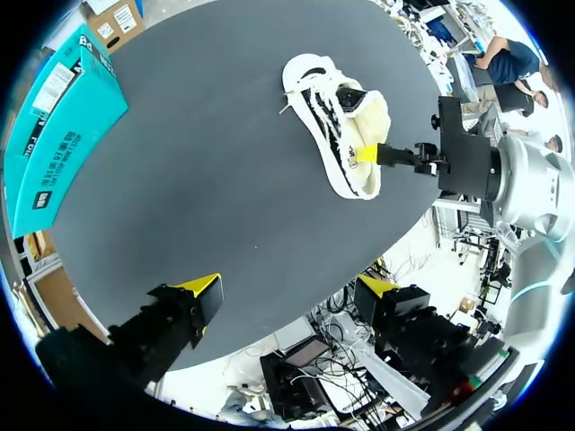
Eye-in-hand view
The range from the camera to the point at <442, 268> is 1.740 m.
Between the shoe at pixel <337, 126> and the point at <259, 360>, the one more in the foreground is the shoe at pixel <337, 126>.
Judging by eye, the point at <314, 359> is 0.873 m from the camera.
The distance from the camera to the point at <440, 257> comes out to 1.672 m.
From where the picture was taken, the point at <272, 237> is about 0.294 m away.
